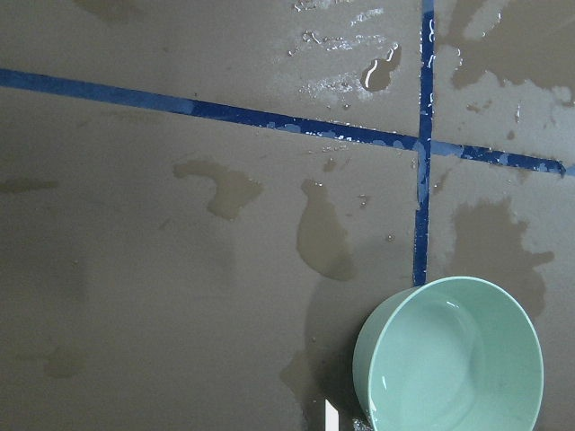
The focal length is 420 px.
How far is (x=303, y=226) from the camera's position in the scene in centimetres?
26.4

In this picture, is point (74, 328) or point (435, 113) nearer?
point (74, 328)

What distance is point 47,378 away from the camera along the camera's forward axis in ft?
0.718

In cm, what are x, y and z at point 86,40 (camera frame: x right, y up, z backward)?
(-11.2, 9.9, -23.3)

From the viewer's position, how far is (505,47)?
31.7 centimetres

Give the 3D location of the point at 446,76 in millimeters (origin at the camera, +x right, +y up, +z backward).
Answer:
(114, 102, -300)

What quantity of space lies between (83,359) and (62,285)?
4.1 centimetres

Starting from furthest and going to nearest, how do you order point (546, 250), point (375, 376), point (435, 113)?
point (546, 250)
point (435, 113)
point (375, 376)

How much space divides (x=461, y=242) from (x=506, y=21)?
0.176 metres

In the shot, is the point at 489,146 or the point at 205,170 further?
the point at 489,146

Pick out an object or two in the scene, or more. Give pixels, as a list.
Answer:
- little water (454, 364)

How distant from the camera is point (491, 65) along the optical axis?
1.024 ft

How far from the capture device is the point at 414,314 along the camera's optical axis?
0.272 meters

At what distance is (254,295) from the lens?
0.253 metres

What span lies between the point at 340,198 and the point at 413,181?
0.056 metres

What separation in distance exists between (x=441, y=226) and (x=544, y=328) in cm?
11.6

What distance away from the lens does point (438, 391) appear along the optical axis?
0.907 ft

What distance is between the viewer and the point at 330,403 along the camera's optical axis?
262mm
